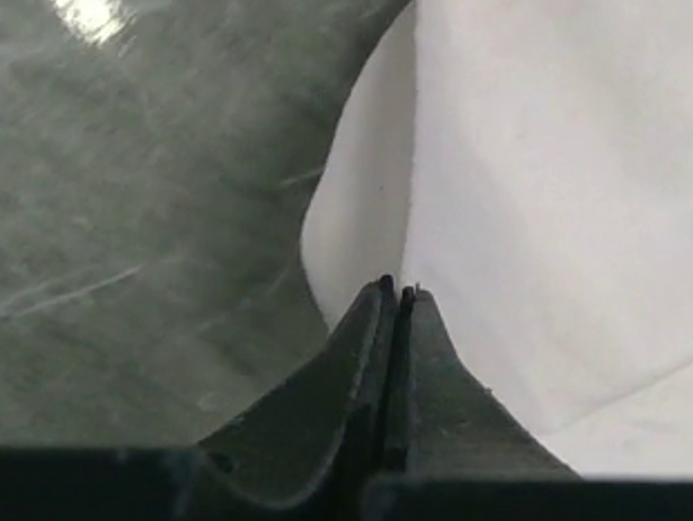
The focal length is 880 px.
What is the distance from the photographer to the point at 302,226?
273 mm

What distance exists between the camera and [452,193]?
0.27 metres

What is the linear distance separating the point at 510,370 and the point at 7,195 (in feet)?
0.56

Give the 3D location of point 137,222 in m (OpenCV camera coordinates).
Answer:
(-0.061, -0.012, 0.264)

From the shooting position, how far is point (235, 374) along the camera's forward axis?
0.29 metres

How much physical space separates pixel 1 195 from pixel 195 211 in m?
0.05

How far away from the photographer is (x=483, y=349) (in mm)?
297

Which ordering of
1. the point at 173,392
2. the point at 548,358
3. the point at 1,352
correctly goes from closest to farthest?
the point at 1,352 < the point at 173,392 < the point at 548,358

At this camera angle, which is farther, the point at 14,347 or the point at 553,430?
the point at 553,430

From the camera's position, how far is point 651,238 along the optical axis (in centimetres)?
30.5

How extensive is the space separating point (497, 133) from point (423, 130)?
0.097 ft

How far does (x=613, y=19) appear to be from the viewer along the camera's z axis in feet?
0.92

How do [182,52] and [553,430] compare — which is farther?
[553,430]

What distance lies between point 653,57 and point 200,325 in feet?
0.57

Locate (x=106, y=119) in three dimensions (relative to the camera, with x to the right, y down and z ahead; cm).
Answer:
(-6.8, -4.0, 25.5)

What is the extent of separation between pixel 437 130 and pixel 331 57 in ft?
0.14

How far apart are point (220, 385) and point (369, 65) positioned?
0.365 ft

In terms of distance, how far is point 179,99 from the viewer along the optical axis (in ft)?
0.86

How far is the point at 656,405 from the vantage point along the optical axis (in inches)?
14.08

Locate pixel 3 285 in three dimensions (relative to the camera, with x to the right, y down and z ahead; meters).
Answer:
(-0.094, 0.006, 0.254)

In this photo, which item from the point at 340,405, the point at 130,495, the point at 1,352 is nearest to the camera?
the point at 130,495

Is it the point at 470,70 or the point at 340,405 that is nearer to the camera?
the point at 340,405

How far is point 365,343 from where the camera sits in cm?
11.4
